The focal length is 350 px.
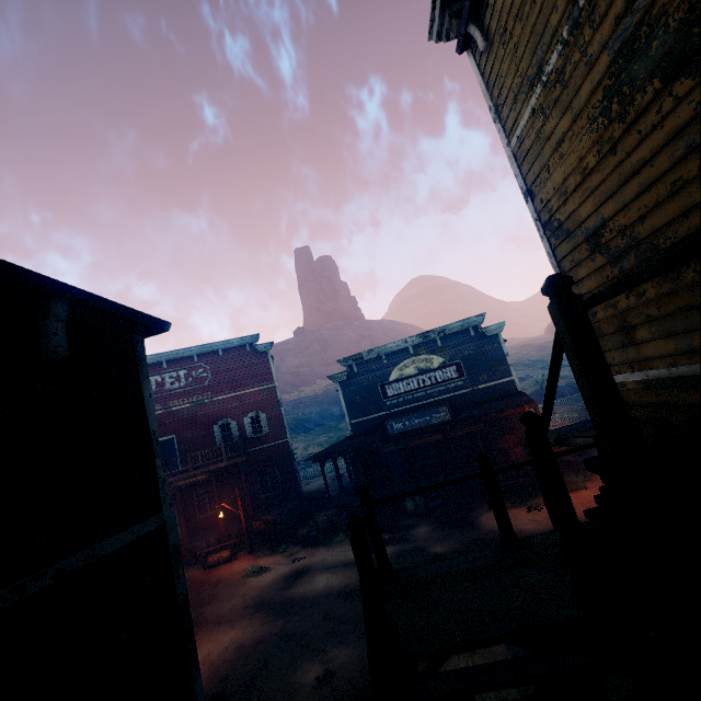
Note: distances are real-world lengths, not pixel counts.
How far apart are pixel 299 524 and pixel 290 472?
163 inches

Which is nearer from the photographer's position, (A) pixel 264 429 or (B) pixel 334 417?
(A) pixel 264 429

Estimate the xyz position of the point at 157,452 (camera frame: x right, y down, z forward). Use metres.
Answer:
(-2.05, 1.08, 3.71)

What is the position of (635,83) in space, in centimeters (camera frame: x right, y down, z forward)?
(274, -257, 337)

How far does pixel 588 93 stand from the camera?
3.96m

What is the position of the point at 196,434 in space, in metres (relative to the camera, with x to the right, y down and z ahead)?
(-10.31, 5.61, 23.48)

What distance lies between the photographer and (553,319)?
229 centimetres

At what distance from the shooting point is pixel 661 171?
3377 mm

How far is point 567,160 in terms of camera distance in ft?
15.0

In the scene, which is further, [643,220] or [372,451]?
[372,451]

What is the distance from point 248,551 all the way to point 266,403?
950cm

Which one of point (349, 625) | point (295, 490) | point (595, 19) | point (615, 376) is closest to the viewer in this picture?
point (595, 19)

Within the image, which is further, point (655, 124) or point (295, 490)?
point (295, 490)

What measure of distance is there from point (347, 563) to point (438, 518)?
4.67 meters

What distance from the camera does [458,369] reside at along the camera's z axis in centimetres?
2016

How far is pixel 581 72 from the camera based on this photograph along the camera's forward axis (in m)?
3.98

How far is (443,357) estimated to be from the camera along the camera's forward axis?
67.1ft

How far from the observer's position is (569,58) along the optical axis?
162 inches

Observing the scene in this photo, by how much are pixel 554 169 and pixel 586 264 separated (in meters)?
1.42

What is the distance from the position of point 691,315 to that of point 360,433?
18712mm

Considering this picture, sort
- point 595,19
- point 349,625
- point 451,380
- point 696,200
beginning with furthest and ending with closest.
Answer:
point 451,380, point 349,625, point 595,19, point 696,200

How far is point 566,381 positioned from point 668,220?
49.6 m

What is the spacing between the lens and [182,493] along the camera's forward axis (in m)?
22.5
